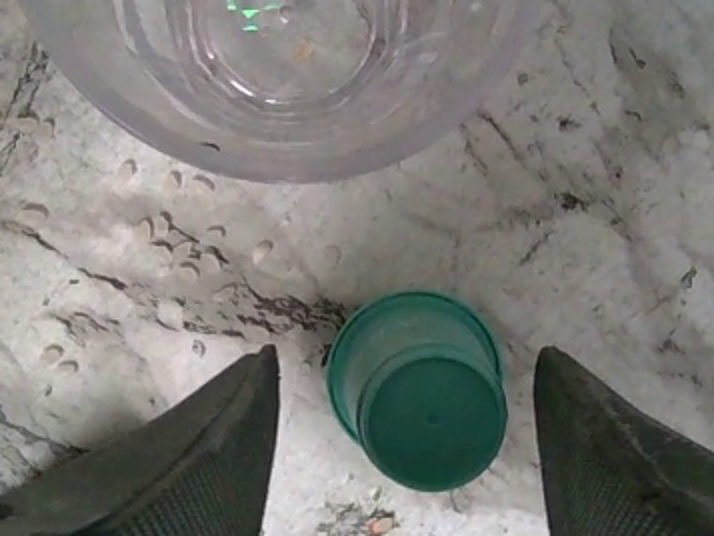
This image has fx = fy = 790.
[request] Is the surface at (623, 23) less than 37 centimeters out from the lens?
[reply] Yep.
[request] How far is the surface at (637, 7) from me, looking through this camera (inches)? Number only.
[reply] 6.5
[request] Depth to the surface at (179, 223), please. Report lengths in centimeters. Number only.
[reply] 16.4
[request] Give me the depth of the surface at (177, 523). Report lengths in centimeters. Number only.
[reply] 9.3
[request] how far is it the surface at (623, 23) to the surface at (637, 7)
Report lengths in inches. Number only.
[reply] 0.2
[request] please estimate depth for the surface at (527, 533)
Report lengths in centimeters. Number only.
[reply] 17.7
